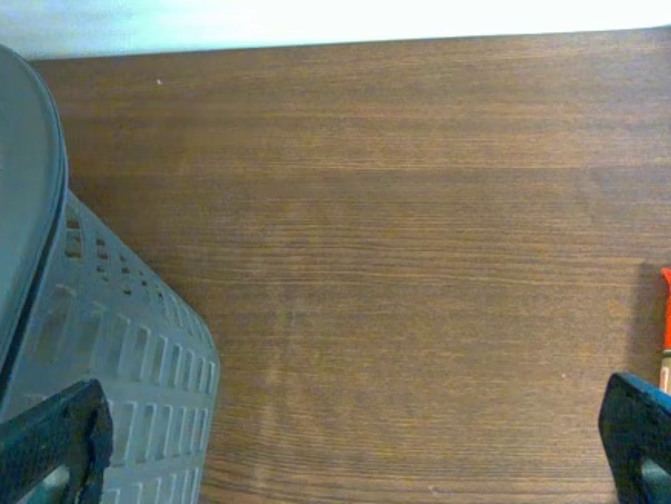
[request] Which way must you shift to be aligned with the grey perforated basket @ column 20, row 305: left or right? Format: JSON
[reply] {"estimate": "left"}
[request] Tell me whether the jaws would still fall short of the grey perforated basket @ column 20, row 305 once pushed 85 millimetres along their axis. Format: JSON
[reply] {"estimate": false}
